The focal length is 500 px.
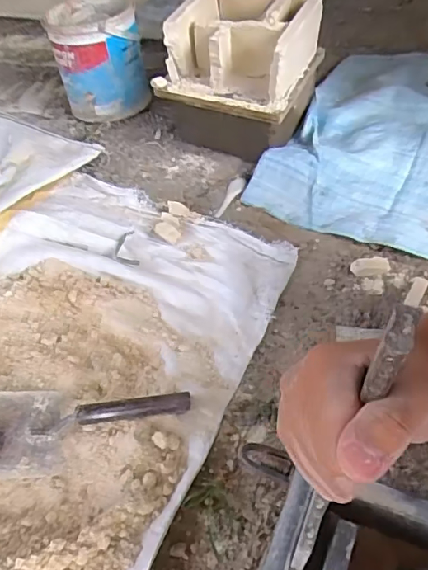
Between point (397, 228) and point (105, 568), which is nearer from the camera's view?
point (105, 568)

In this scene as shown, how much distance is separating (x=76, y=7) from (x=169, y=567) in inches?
39.85

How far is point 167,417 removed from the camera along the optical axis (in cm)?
61.1

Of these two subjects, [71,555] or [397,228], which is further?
[397,228]

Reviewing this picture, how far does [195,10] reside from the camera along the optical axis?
912mm

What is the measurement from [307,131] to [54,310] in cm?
57.4

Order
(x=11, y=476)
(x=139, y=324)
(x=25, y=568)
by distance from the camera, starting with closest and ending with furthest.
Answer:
(x=25, y=568), (x=11, y=476), (x=139, y=324)

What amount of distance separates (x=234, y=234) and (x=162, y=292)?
14.6 centimetres

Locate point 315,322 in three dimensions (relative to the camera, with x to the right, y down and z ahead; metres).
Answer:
(0.145, 0.053, 0.718)

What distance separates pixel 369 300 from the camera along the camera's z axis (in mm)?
735

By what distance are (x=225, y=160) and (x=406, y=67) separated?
471 mm

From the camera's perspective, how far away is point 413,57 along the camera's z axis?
110.8 cm

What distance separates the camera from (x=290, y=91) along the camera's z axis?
2.922ft

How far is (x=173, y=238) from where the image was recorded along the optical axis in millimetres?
797

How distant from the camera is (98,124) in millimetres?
1051

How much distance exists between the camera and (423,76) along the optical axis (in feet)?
3.502

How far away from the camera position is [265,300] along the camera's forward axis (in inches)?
29.09

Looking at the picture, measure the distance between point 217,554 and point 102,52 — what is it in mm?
860

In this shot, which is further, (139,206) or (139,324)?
(139,206)

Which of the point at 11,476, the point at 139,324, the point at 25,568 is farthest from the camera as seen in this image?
the point at 139,324

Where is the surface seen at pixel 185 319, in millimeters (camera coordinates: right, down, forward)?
(-42, 50, 724)

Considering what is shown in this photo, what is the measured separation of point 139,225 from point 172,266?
0.110 meters

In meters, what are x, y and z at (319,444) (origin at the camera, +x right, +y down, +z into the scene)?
(0.048, 0.073, 0.228)
